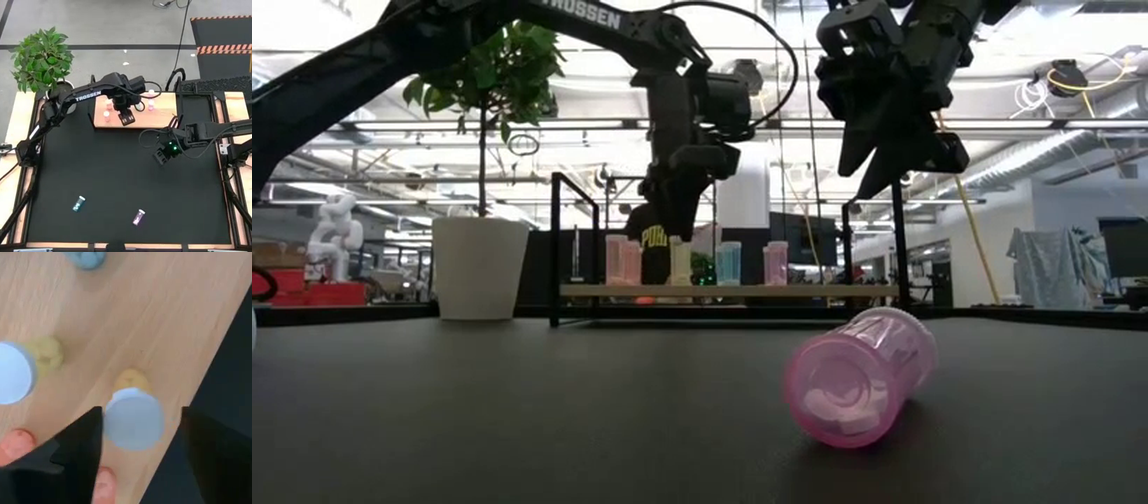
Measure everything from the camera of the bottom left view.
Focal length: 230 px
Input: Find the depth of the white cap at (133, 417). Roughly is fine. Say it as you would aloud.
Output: four inches
